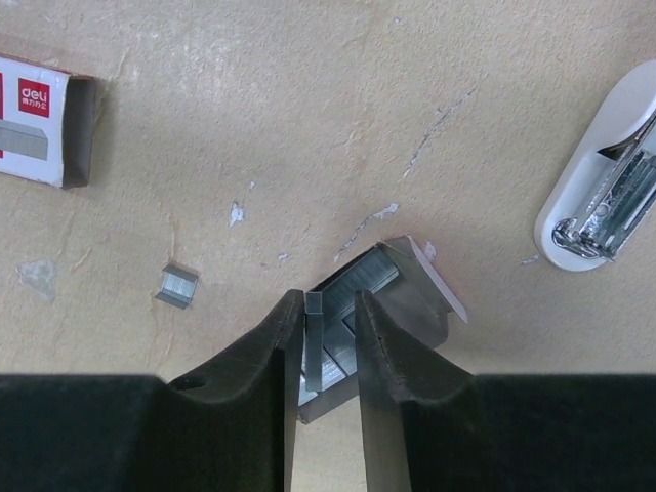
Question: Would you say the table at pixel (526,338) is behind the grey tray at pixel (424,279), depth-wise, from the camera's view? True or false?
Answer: True

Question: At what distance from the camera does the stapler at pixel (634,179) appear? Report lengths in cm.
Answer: 13.4 cm

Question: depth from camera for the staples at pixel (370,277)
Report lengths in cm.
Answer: 14.9 cm

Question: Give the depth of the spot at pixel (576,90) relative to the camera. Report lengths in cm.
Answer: 14.3 cm

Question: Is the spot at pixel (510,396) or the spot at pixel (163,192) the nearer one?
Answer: The spot at pixel (510,396)

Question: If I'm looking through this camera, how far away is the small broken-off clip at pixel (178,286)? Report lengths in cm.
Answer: 17.0 cm

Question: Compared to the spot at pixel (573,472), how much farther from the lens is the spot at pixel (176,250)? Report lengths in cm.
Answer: 13.8 cm

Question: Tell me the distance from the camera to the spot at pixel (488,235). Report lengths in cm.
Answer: 15.8 cm

